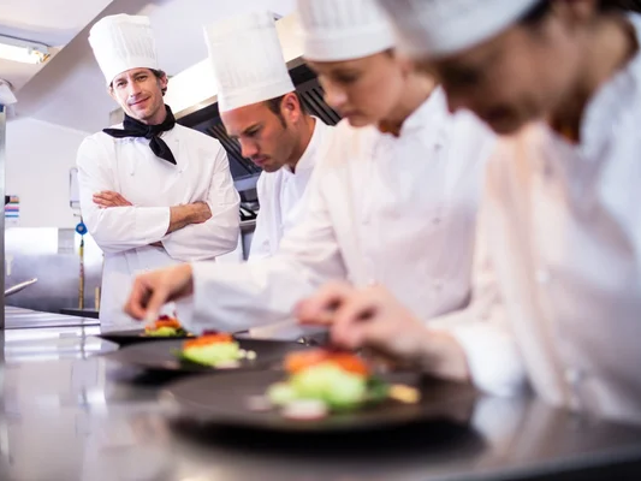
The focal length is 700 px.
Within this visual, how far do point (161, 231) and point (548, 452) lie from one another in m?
2.48

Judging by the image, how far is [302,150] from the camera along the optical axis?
2.51 meters

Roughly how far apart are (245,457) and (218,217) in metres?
2.40

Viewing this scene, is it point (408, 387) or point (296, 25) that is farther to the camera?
point (296, 25)

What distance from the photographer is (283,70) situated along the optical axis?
244 cm

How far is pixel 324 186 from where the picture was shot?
1.84 meters

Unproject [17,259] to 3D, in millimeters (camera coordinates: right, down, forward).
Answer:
(-3176, 195, 7338)

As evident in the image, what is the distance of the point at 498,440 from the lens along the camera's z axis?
0.61 m

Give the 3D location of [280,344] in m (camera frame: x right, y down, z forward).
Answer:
(-0.08, 0.20, 1.38)

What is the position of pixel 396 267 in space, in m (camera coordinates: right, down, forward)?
(0.18, 0.06, 1.64)

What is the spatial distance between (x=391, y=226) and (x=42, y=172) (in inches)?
326

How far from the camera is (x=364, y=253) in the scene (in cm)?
170

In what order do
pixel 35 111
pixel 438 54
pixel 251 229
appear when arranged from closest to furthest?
1. pixel 438 54
2. pixel 251 229
3. pixel 35 111

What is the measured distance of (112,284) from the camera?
3.09 meters

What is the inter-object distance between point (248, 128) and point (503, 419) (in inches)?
72.1

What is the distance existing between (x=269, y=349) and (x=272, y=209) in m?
1.40

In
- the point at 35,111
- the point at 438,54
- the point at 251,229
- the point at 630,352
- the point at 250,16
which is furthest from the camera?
the point at 35,111

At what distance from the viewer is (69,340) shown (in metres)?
2.03

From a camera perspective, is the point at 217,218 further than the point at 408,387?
Yes

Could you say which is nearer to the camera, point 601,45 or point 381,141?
point 601,45

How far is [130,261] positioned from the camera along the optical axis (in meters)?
3.08

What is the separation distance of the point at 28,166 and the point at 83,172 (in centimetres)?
645

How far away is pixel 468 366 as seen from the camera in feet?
3.35
